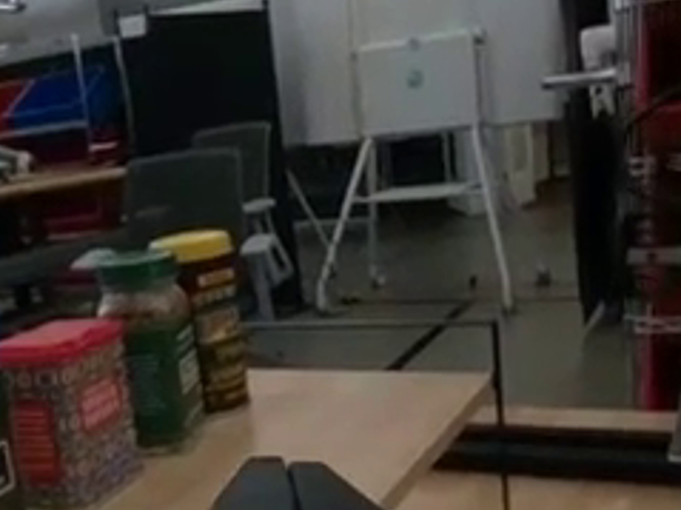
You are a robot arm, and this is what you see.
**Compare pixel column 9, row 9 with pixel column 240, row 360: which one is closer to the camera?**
Pretty sure it's pixel column 240, row 360.

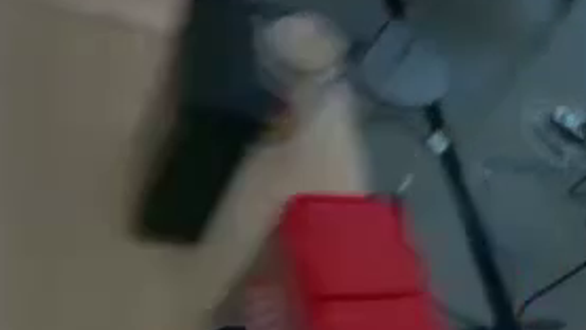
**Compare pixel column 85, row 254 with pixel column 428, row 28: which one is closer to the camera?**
Pretty sure it's pixel column 85, row 254.

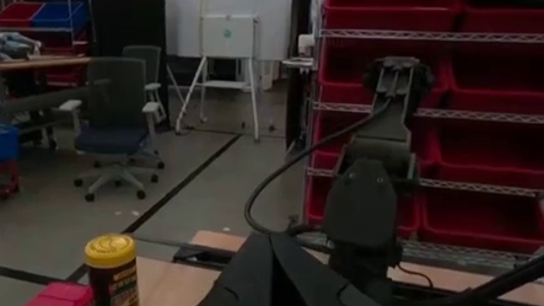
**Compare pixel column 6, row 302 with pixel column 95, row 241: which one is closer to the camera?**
Pretty sure it's pixel column 95, row 241.

